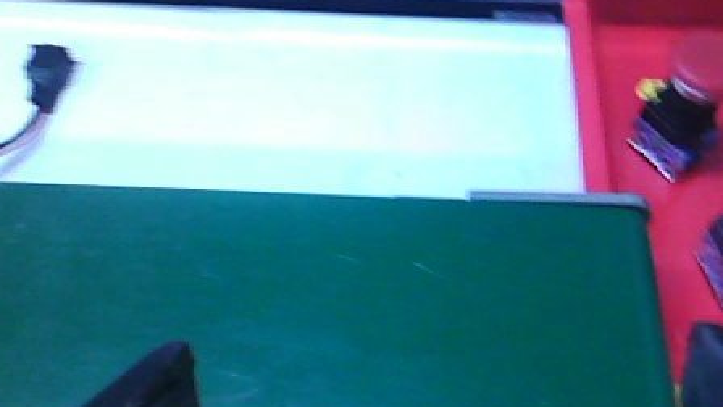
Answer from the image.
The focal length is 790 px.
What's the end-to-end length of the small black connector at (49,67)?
38 mm.
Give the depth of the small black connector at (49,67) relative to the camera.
447 mm.
